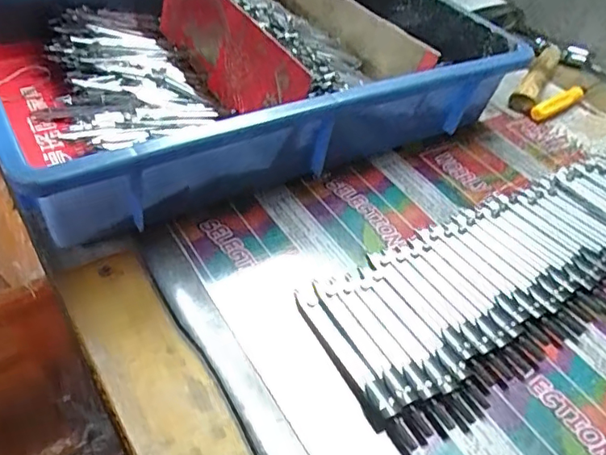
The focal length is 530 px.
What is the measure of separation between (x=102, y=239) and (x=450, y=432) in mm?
245

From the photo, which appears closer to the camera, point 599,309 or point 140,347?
point 140,347

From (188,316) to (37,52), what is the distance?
1.030 ft

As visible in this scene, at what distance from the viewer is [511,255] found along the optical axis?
1.307 feet

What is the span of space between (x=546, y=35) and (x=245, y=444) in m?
0.607

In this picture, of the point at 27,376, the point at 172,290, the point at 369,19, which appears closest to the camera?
the point at 172,290

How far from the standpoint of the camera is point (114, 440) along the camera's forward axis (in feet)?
1.951

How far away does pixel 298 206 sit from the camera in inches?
16.25

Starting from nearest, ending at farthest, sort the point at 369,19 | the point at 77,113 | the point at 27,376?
the point at 77,113 → the point at 369,19 → the point at 27,376

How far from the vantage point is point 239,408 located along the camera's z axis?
28.1 cm

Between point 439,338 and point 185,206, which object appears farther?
point 185,206

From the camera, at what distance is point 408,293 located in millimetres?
359

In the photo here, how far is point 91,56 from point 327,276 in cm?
28.4

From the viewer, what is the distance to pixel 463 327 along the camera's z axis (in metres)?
0.341

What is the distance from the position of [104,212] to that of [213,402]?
0.138m

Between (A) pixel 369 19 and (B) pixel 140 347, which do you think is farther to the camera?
(A) pixel 369 19

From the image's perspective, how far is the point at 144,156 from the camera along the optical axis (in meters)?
0.303

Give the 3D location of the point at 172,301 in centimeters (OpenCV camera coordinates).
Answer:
(-8.2, 4.6, 32.2)

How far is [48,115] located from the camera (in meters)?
0.420

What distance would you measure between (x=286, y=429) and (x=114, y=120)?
0.263 m

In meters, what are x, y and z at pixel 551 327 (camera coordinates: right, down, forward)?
(0.157, 0.064, 0.356)

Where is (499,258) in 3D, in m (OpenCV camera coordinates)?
(0.138, 0.023, 0.395)

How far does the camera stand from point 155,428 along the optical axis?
10.48 inches
